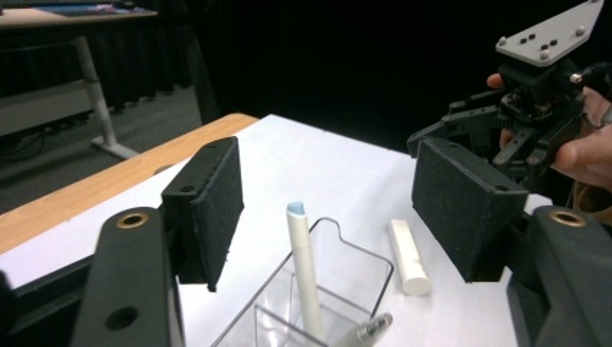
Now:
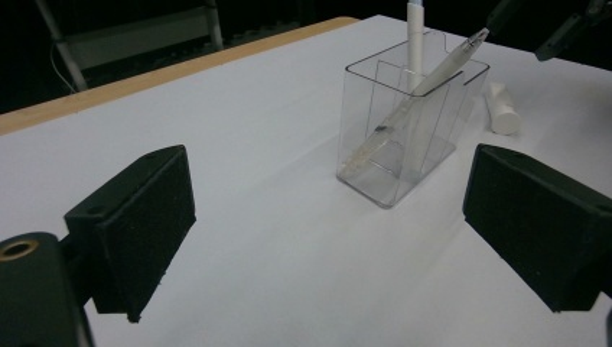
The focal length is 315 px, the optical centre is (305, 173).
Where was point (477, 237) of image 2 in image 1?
out of view
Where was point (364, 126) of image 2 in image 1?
out of view
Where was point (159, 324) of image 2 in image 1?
out of view
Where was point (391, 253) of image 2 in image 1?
out of view
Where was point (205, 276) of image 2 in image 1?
out of view
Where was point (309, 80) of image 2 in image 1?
hidden
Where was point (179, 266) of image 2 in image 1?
out of view
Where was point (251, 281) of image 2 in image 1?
out of view
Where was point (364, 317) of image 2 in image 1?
out of view
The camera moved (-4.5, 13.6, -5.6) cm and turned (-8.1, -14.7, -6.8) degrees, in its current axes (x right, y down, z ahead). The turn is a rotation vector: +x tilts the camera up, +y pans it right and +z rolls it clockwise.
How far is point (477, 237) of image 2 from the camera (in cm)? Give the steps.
Match in image 1: out of view, so can't triangulate
Depth by eye ~ 23.7 cm
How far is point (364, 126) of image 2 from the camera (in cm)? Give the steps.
Match in image 1: out of view, so can't triangulate
Depth by eye ~ 23.1 cm
